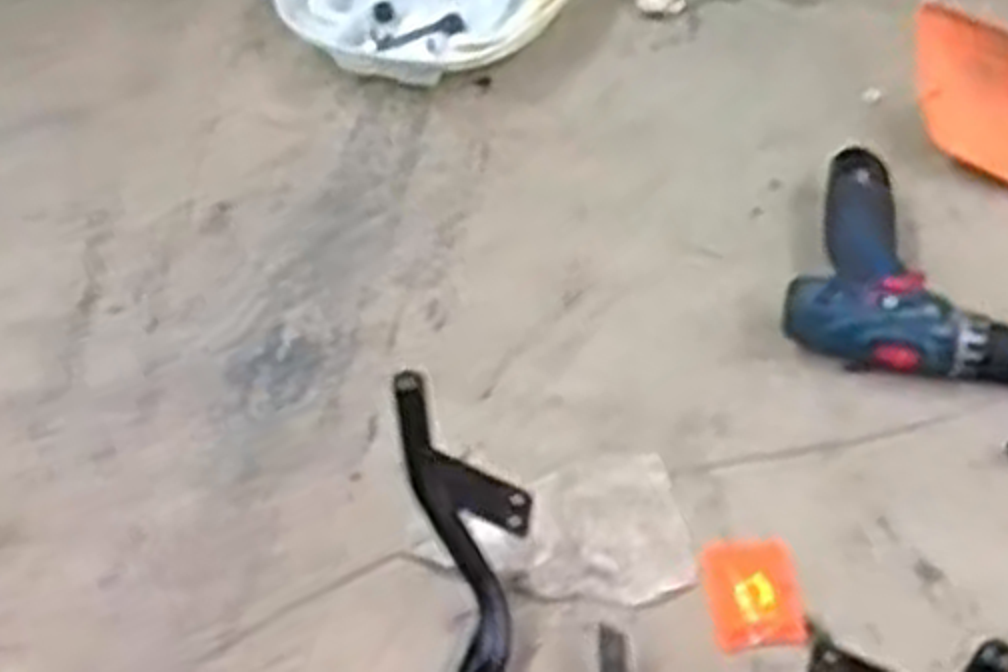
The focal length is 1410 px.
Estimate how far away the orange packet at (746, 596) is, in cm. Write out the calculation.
Edge pixels: (744, 539), (758, 648)
Physical span ≈ 6.6 cm
Span in the image = √((758 − 744)² + (648 − 539)²) = 110 px
Distance from the camera = focal length × physical span / span in the image = 1410 × 6.6 / 110 = 84.6 cm
